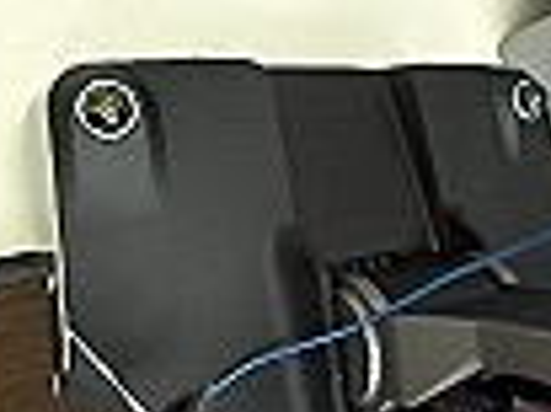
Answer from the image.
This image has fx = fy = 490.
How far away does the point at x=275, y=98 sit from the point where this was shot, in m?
Around 0.555 metres.

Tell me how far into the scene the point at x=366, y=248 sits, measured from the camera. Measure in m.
Estimated at 0.536 metres.

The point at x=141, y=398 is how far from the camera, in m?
Roughly 0.410 metres from the viewpoint.

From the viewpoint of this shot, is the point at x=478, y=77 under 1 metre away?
yes

